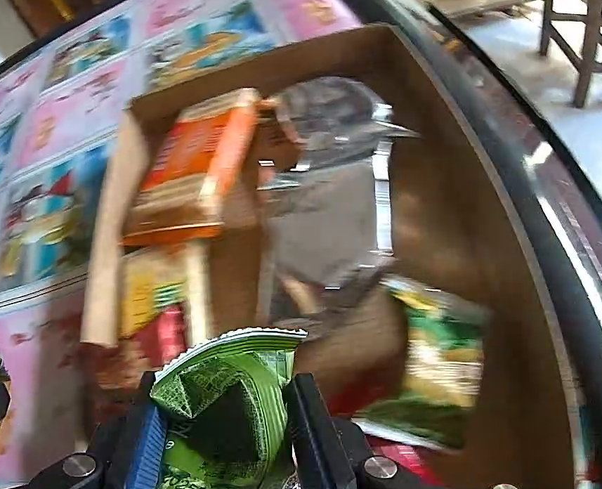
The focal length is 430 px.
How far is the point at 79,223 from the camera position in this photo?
29.5 centimetres

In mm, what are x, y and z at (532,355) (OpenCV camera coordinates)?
(101, 45, 162)

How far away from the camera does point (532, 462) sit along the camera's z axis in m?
0.149

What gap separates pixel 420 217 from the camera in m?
0.224

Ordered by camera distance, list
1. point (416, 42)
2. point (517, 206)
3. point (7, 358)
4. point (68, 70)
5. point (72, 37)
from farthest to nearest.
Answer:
1. point (72, 37)
2. point (68, 70)
3. point (416, 42)
4. point (7, 358)
5. point (517, 206)

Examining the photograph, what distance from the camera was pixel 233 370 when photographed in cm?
10.3

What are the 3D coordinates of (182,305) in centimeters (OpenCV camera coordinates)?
(-5.9, 3.1, 20.9)

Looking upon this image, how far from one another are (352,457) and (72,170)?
0.343 meters

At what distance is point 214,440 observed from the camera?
0.099m

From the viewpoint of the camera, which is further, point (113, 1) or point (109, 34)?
point (113, 1)

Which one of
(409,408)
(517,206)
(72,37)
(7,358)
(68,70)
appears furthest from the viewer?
(72,37)

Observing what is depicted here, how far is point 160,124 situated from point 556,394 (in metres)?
0.304

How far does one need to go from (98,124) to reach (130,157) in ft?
0.382

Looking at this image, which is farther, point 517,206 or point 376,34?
point 376,34

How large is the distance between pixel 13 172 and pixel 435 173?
384 mm

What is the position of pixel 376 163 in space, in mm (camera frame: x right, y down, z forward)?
(38, -40, 209)

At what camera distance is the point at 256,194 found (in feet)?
0.847

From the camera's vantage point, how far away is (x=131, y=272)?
0.230m

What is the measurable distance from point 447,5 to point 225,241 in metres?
1.572

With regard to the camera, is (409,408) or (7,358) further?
(7,358)

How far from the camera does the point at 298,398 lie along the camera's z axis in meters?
0.102

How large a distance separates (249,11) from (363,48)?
0.575ft

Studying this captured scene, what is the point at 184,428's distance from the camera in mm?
100
